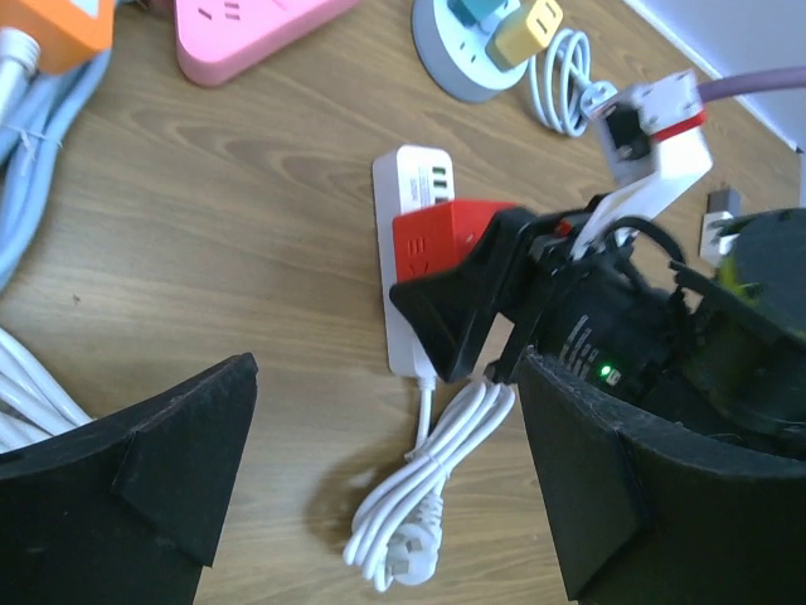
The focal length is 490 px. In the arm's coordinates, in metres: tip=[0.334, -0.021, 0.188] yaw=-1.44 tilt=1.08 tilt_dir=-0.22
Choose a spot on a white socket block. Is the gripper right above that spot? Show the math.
White socket block: pixel (451, 49)
Going straight down, the gripper lands at: (238, 359)
Error right in the picture ≈ 0.139 m
Error up in the picture ≈ 0.226 m
Picture right, in the arm's axes = (cos(yaw), sin(yaw)) = (cos(-1.44), sin(-1.44)) = (0.130, -0.991)
Picture up, in the arm's axes = (-sin(yaw), cos(yaw)) = (0.991, 0.130)
Move = error right * picture right + error up * picture up = 0.139 * (0.130, -0.991) + 0.226 * (0.991, 0.130) = (0.242, -0.108) m
Goal = tip + move = (0.334, -0.021) + (0.242, -0.108) = (0.576, -0.129) m
Distance to move = sqrt(0.242^2 + (-0.108)^2) = 0.265 m
Lined up (within 0.02 m)? 0.265 >= 0.02, so no
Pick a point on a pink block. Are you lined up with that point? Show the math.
Pink block: pixel (224, 37)
Going straight down, the gripper lands at: (238, 359)
Error right in the picture ≈ -0.022 m
Error up in the picture ≈ 0.174 m
Picture right, in the arm's axes = (cos(yaw), sin(yaw)) = (cos(-1.44), sin(-1.44)) = (0.130, -0.991)
Picture up, in the arm's axes = (-sin(yaw), cos(yaw)) = (0.991, 0.130)
Move = error right * picture right + error up * picture up = -0.022 * (0.130, -0.991) + 0.174 * (0.991, 0.130) = (0.170, 0.044) m
Goal = tip + move = (0.334, -0.021) + (0.170, 0.044) = (0.504, 0.023) m
Distance to move = sqrt(0.170^2 + 0.044^2) = 0.176 m
Lined up (within 0.02 m)? 0.176 >= 0.02, so no
